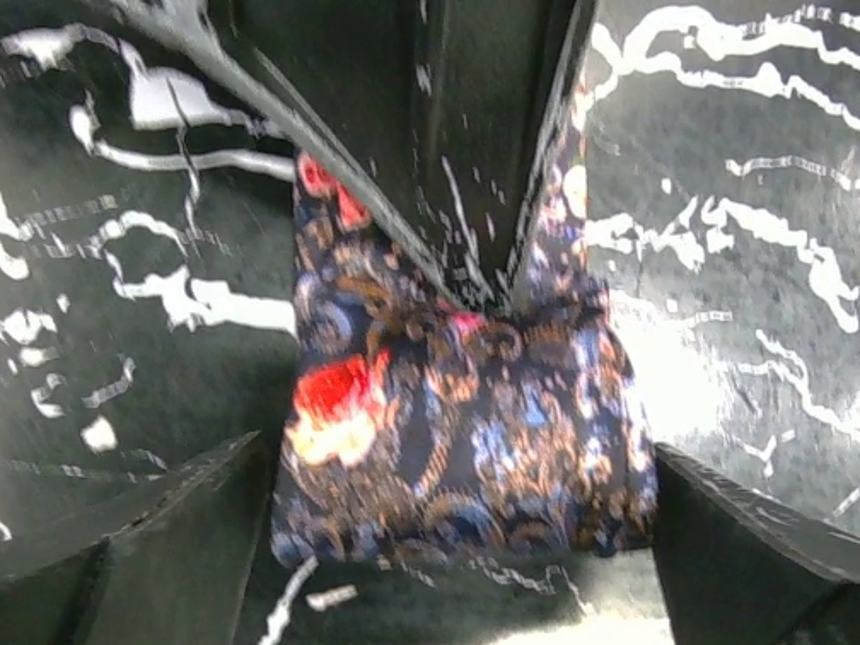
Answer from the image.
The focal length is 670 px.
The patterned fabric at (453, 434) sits 1.3 inches from the gripper's fingertips.
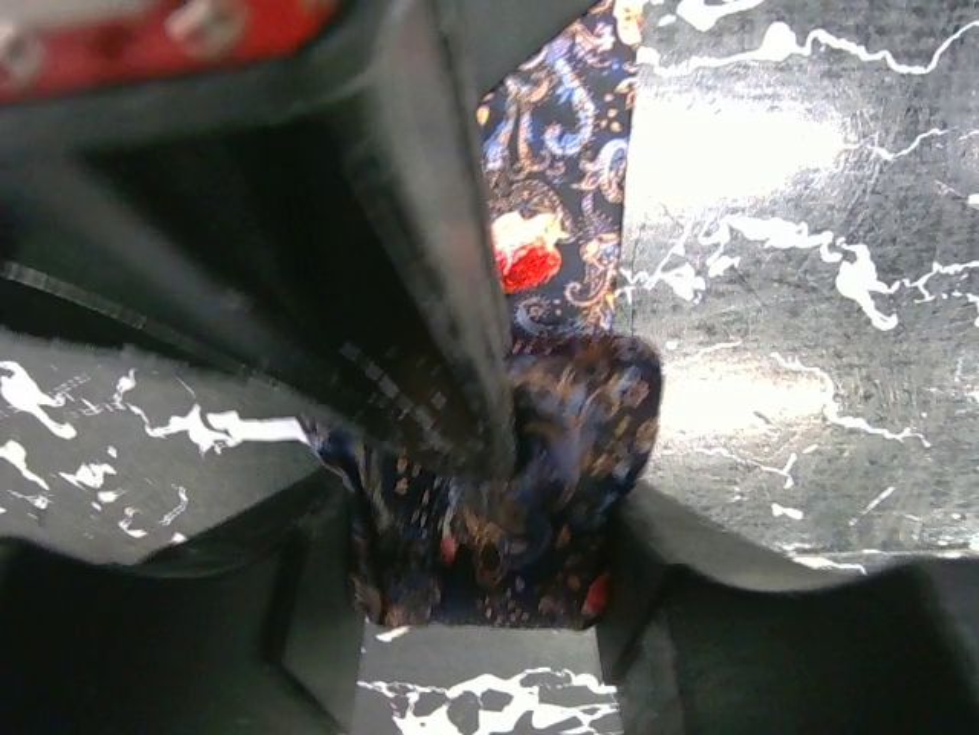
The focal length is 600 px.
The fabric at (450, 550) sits 1.8 inches from the gripper's fingertips.
